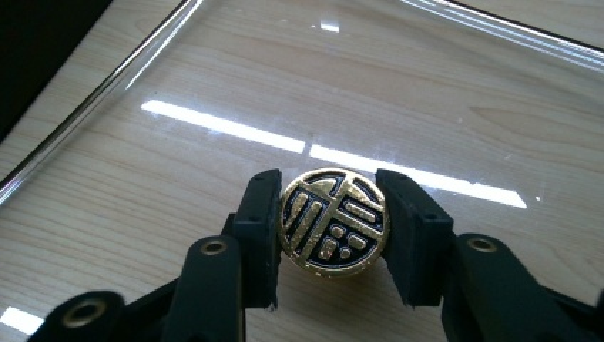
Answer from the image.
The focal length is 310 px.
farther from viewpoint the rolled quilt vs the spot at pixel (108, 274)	Can't see any rolled quilt.
the spot at pixel (410, 99) distance from the spot at pixel (218, 231)	0.105 m.
pixel of the small round knob	(332, 220)
